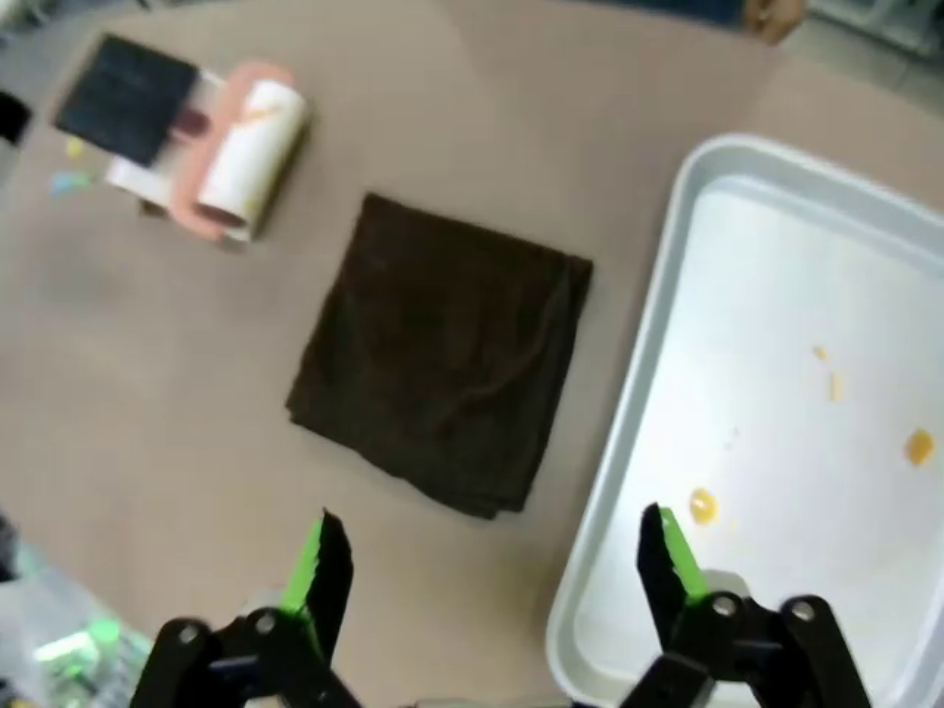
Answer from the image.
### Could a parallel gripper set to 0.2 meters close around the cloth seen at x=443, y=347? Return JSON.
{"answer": true}

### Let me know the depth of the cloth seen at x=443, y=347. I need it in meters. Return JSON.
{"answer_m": 0.325}

